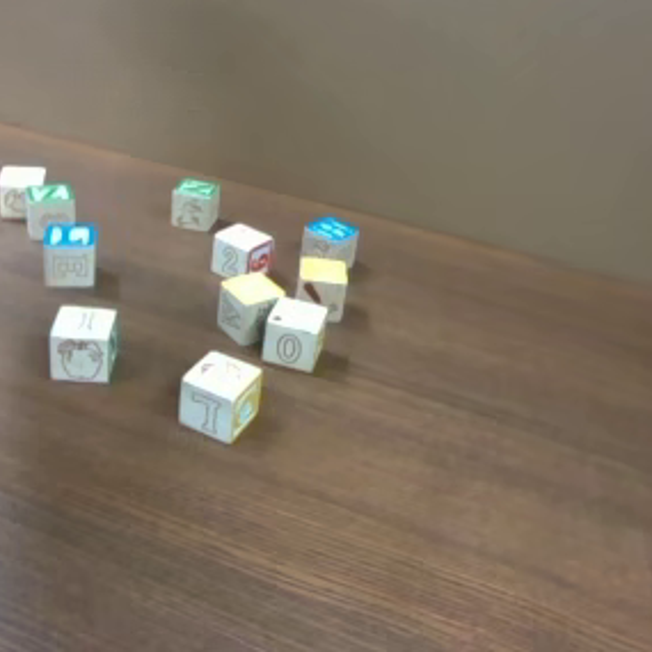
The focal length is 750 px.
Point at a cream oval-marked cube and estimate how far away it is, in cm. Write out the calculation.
Location: (296, 319)
Opposite edges: (286, 367), (302, 302)
Size in pixels = √((302 - 286)² + (367 - 302)²) = 67 px
Actual size ≈ 3.8 cm
Depth = focal length · actual size / size in pixels = 750 · 3.8 / 67 = 42.5 cm
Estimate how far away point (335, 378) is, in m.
0.428
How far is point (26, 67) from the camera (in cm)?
69.1
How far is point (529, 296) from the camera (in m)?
0.554
